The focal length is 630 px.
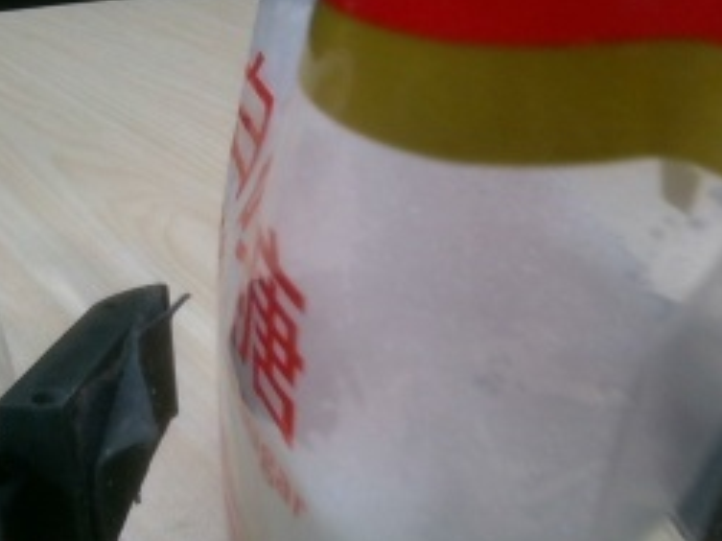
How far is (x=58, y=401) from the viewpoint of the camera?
65 mm

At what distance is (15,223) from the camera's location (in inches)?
10.39

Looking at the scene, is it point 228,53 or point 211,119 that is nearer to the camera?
point 211,119

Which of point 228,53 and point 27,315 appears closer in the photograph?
point 27,315

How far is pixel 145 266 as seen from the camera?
247mm

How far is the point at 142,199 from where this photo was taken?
29.0cm

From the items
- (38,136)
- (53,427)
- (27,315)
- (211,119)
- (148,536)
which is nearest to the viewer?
(53,427)

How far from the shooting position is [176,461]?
0.564 ft

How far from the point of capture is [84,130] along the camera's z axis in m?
0.347

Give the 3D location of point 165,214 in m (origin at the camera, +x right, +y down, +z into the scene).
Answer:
(-0.089, -0.026, 0.280)

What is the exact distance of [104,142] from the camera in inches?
13.21

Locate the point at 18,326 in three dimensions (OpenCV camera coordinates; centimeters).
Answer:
(-11.9, 2.0, 21.0)

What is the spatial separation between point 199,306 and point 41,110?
21.6 cm

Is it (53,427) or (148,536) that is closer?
(53,427)

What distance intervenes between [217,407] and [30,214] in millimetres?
146

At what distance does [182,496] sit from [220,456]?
0.64 inches

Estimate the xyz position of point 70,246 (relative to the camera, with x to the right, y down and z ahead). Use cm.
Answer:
(-12.1, -1.0, 25.3)

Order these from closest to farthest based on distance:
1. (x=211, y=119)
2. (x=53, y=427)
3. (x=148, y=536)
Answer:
(x=53, y=427), (x=148, y=536), (x=211, y=119)

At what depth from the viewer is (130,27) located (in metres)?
0.514

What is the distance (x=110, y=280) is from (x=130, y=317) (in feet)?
0.543

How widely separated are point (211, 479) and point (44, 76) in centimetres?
34.9

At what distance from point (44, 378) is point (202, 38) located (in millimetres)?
493

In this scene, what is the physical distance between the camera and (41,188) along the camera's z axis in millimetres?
289
